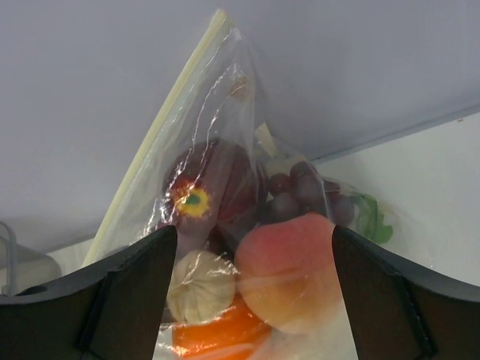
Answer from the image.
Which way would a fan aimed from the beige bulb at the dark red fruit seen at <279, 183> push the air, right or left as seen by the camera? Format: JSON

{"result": "right"}

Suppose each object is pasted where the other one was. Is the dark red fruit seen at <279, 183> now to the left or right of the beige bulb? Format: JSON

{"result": "left"}

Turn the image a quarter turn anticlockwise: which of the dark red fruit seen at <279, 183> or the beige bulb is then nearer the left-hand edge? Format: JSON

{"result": "the dark red fruit"}

